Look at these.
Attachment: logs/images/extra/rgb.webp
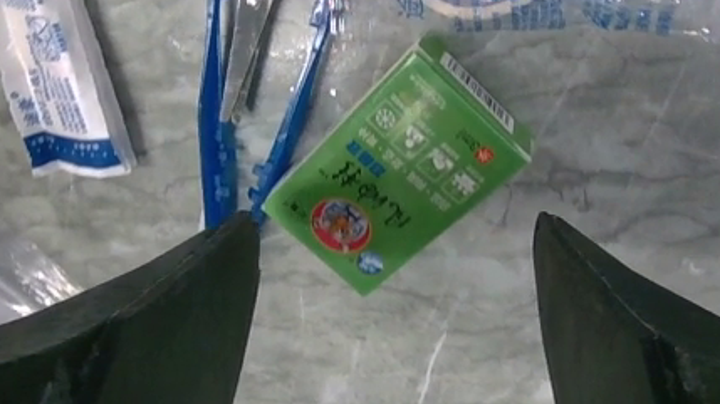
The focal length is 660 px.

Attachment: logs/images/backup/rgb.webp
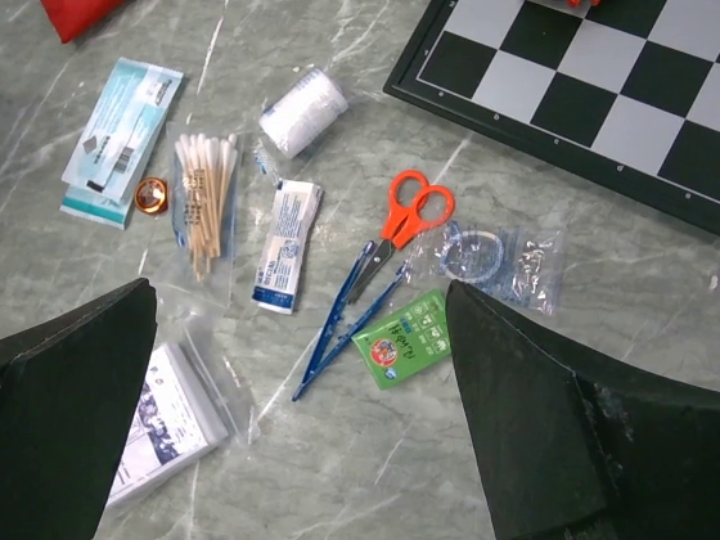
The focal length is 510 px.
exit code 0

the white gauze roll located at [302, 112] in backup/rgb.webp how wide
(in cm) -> 3.3
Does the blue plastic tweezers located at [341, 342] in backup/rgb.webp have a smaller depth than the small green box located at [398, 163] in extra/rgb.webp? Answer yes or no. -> no
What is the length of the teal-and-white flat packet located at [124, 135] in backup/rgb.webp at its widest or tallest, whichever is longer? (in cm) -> 12.2
